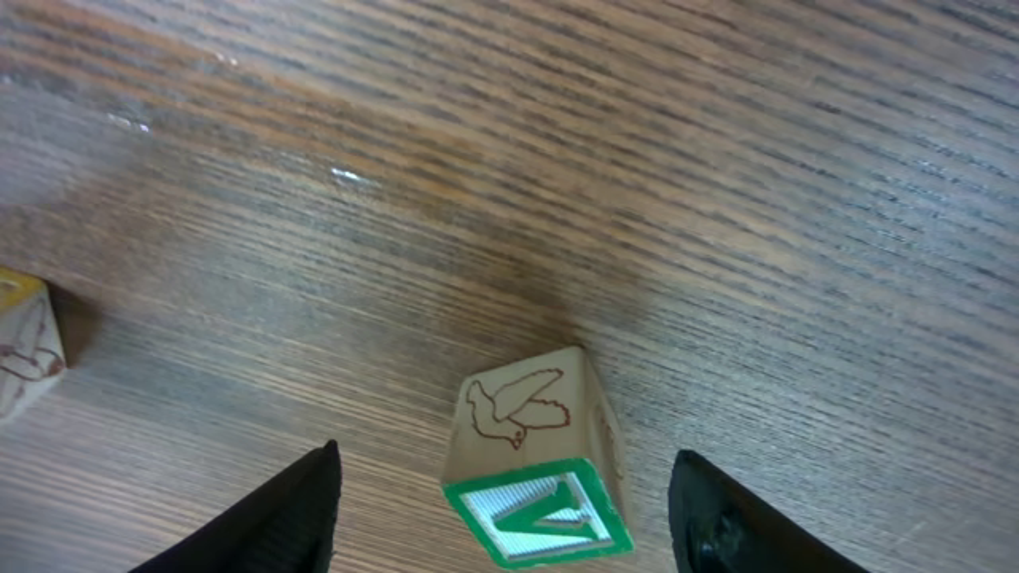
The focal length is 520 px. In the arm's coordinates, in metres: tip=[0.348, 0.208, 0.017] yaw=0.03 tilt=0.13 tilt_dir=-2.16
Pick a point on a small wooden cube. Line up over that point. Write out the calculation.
Small wooden cube: pixel (34, 368)
Where the gripper would land: (503, 474)
Gap right in the image ≈ -0.114 m
Gap up in the image ≈ -0.002 m
Image right, in the arm's axes = (cos(yaw), sin(yaw)) = (cos(0.03), sin(0.03)) = (1.000, 0.030)
Image up, in the arm's axes = (-sin(yaw), cos(yaw)) = (-0.030, 1.000)
Move = gap right × image right + gap up × image up = -0.114 × (1.000, 0.030) + (-0.002) × (-0.030, 1.000) = (-0.114, -0.005) m
New position = tip + move = (0.348, 0.208) + (-0.114, -0.005) = (0.234, 0.203) m
Distance to move = √((-0.114)² + (-0.005)²) = 0.114 m
Lined up before moving (within 0.02 m)? 0.114 ≥ 0.02, so no
